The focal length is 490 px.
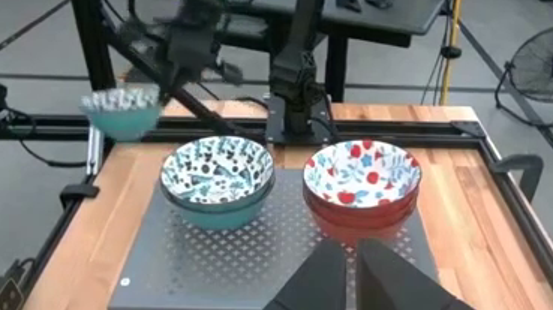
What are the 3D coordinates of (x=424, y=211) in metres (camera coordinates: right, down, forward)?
(0.250, 0.096, 0.799)

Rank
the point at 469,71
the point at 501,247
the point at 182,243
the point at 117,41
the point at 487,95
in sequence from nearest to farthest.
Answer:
the point at 182,243 < the point at 501,247 < the point at 117,41 < the point at 487,95 < the point at 469,71

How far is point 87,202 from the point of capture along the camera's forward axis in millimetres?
818

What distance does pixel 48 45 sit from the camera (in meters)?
3.586

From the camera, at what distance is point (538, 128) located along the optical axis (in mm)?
2697

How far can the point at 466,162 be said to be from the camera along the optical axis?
0.917 metres

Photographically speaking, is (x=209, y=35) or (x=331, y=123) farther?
(x=331, y=123)

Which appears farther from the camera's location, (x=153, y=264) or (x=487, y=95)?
(x=487, y=95)

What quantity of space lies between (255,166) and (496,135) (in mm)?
2467

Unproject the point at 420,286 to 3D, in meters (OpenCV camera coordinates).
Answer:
(0.024, 0.022, 0.078)

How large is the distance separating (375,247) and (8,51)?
13.018 ft

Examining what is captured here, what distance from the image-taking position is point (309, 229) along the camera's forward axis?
54.1cm

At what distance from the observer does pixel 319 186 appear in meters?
0.487

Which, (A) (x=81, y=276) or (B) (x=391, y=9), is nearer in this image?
(A) (x=81, y=276)

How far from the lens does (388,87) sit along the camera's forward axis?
3006mm

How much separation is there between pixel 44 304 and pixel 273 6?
0.909 metres

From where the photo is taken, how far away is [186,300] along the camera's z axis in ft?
1.504

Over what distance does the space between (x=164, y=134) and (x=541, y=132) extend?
241.0 cm

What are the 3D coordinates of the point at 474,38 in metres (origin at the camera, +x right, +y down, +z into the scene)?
(1.593, -0.938, 3.844)

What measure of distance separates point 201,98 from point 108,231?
0.405 metres

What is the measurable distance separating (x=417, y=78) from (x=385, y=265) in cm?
319.0

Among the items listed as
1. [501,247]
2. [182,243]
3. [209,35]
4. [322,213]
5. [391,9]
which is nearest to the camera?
[322,213]

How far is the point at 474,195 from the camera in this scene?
2.742ft
